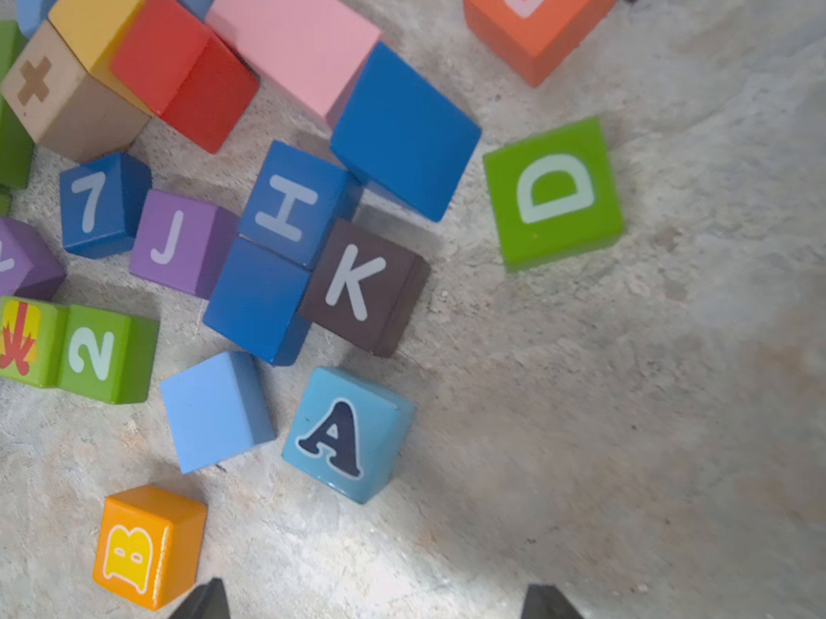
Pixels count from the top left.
From the camera's view, the space between the blue block seen at column 404, row 137 and the green block seen at column 549, row 175 lies on which side of the green block seen at column 549, row 175, left or right? Format: JSON
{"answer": "left"}
Which side edge of the image is the green block seen at column 549, row 175 not close to, right or left? Format: JSON
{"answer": "left"}
